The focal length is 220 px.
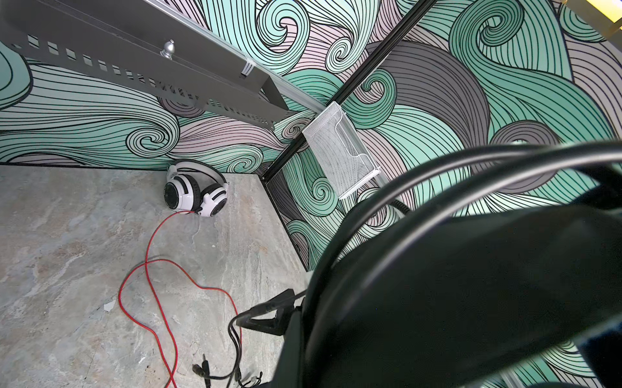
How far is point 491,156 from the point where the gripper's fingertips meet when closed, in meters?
0.088

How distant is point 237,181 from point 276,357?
0.562m

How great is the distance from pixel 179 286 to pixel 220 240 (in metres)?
0.164

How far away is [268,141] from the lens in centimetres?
83.2

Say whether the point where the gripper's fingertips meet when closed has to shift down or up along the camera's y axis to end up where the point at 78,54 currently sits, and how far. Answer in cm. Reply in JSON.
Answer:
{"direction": "up", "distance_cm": 20.5}

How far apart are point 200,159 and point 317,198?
0.443 m

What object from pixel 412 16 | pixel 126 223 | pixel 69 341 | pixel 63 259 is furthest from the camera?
pixel 412 16

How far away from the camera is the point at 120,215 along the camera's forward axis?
0.507 metres

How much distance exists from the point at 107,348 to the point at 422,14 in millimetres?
1055

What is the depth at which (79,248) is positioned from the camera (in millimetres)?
429

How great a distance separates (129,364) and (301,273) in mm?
520

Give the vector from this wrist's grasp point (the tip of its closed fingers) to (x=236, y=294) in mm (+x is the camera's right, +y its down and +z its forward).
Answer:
(-190, 194, 506)

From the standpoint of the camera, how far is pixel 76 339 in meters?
0.365

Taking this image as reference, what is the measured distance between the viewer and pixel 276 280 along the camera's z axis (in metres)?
0.720

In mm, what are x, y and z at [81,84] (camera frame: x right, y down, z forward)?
(-419, -201, 406)

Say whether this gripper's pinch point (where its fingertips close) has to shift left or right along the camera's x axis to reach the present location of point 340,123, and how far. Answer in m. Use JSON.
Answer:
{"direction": "right", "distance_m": 0.115}

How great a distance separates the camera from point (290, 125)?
2.686 ft

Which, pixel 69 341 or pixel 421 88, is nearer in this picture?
pixel 69 341

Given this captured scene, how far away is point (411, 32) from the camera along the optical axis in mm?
665

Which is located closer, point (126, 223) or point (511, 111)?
point (126, 223)

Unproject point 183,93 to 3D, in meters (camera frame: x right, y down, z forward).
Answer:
(-0.192, -0.154, 0.340)

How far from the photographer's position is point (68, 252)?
16.30 inches

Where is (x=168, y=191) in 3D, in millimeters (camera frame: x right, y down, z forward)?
(-359, -19, 568)

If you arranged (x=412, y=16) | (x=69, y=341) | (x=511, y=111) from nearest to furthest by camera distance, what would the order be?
(x=69, y=341)
(x=511, y=111)
(x=412, y=16)

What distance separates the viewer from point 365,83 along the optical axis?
752 mm

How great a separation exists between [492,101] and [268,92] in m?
0.586

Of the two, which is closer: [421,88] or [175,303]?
[175,303]
